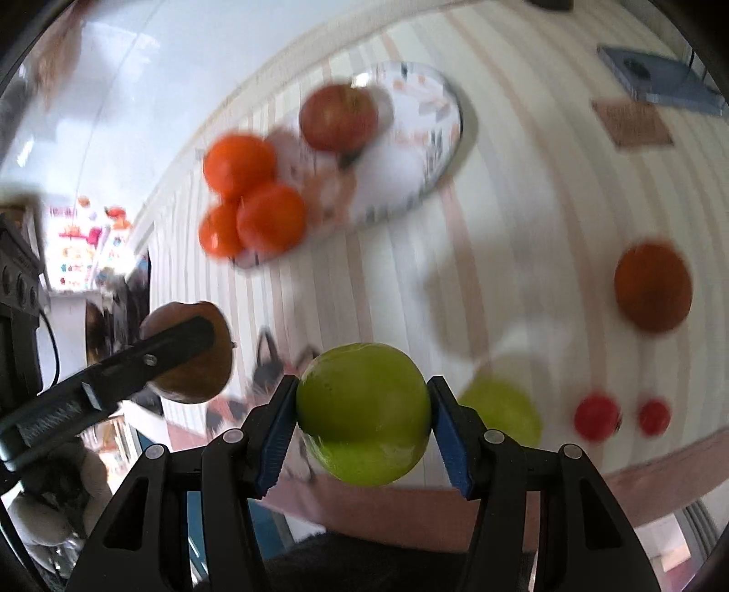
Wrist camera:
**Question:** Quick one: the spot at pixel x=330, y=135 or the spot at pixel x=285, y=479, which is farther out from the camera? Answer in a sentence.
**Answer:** Given the spot at pixel x=285, y=479 and the spot at pixel x=330, y=135, the farther one from the lens is the spot at pixel x=285, y=479.

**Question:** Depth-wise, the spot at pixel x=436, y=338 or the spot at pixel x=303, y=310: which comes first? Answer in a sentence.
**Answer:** Of the spot at pixel x=436, y=338 and the spot at pixel x=303, y=310, the one in front from the camera's view is the spot at pixel x=436, y=338.

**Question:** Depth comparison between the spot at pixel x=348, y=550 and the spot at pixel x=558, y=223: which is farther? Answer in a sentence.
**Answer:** When the spot at pixel x=348, y=550 and the spot at pixel x=558, y=223 are compared by camera distance, the farther is the spot at pixel x=348, y=550.

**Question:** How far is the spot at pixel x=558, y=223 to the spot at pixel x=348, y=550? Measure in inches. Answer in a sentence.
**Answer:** The real-world distance between the spot at pixel x=558, y=223 and the spot at pixel x=348, y=550 is approximately 13.6in.

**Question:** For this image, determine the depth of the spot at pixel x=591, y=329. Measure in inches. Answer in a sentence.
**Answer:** The camera is separated from the spot at pixel x=591, y=329 by 5.4in.

